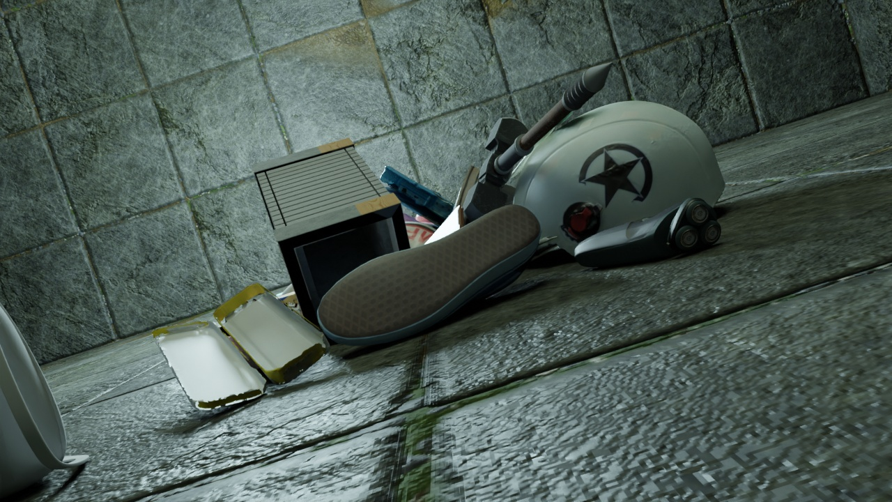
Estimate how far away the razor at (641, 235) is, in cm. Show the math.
Edges: (578, 262), (714, 212)
Physical span across the view ≈ 13.5 cm
Span in the image = √((714 − 578)² + (262 − 212)²) = 145 px
Focal length ≈ 640 px
Depth = focal length × physical span ÷ span in the image = 640 × 13.5 ÷ 145 = 59.6 cm
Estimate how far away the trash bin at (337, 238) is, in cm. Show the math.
Edges: (261, 163), (318, 324)
Physical span across the view ≈ 22.5 cm
Span in the image = √((318 − 261)² + (324 − 163)²) = 171 px
Depth = focal length × physical span ÷ span in the image = 640 × 22.5 ÷ 171 = 84.2 cm
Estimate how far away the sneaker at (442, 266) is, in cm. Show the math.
Edges: (320, 327), (539, 238)
Physical span across the view ≈ 24.0 cm
Span in the image = √((539 − 320)² + (327 − 238)²) = 236 px
Depth = focal length × physical span ÷ span in the image = 640 × 24.0 ÷ 236 = 65.1 cm
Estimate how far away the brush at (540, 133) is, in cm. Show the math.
Edges: (519, 149), (563, 107)
Physical span across the view ≈ 8.0 cm
Span in the image = √((563 − 519)² + (149 − 107)²) = 61 px
Depth = focal length × physical span ÷ span in the image = 640 × 8.0 ÷ 61 = 83.9 cm
